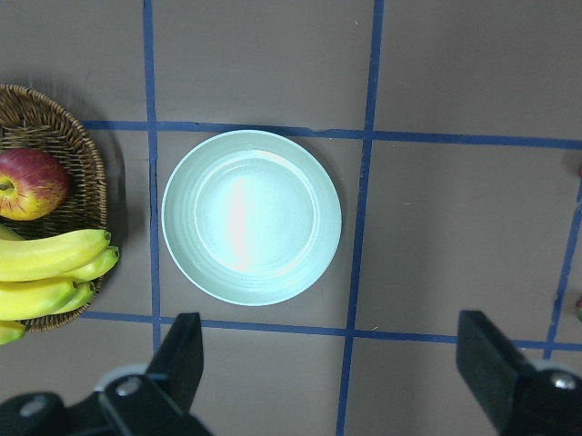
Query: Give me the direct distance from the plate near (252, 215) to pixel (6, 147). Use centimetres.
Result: 28.6 centimeters.
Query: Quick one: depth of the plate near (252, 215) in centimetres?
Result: 48.4 centimeters.
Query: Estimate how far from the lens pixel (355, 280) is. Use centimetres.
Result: 50.3 centimeters.
